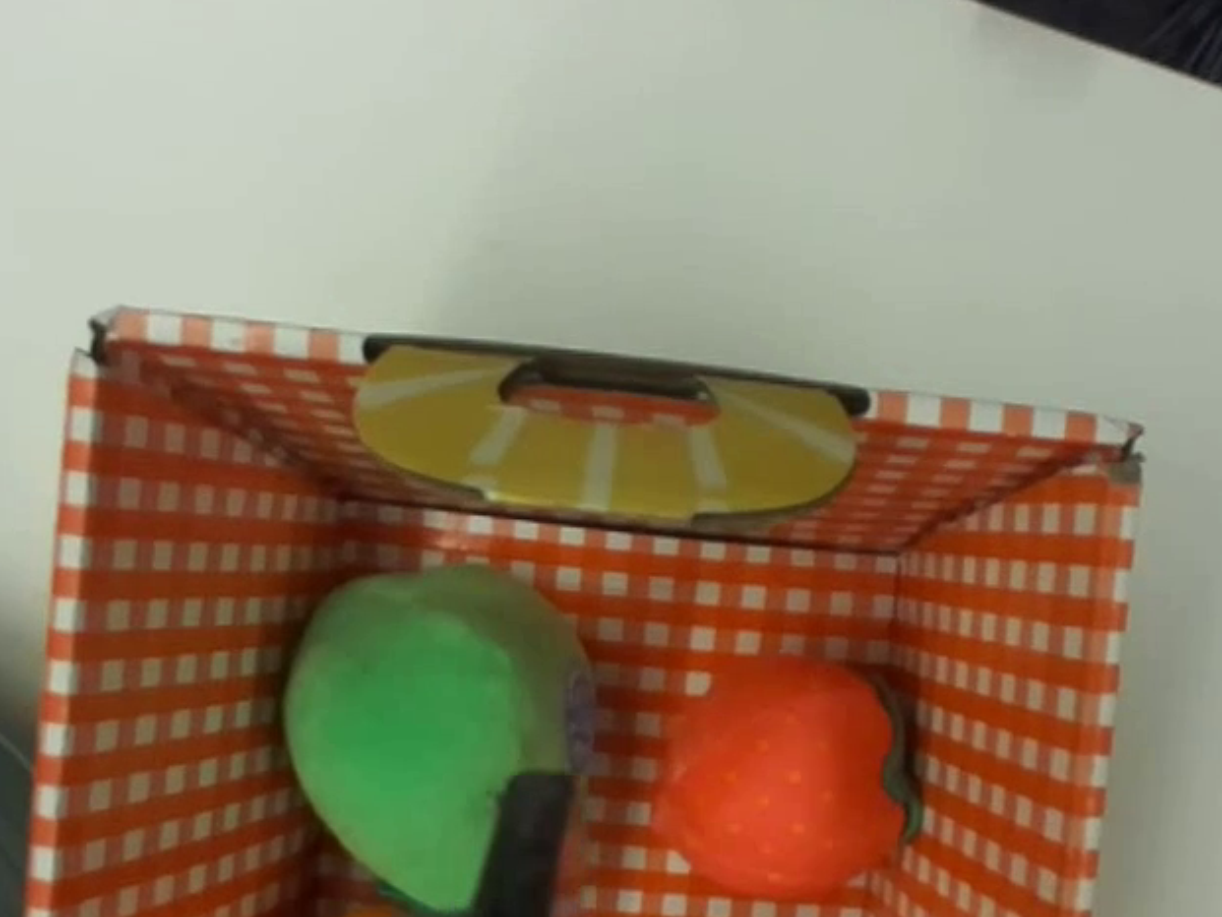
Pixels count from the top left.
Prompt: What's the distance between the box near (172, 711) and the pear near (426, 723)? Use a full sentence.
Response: In the real scene, the box near (172, 711) and the pear near (426, 723) are separated by 4.8 centimeters, point to point.

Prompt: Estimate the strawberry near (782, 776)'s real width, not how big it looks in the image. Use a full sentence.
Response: The real width of the strawberry near (782, 776) is roughly 4.7 centimeters.

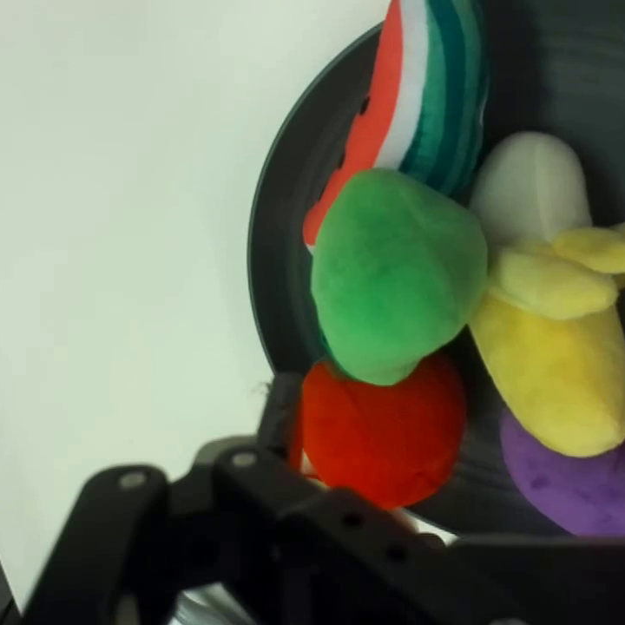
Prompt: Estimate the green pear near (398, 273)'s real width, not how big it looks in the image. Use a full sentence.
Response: The real width of the green pear near (398, 273) is roughly 5.9 centimeters.

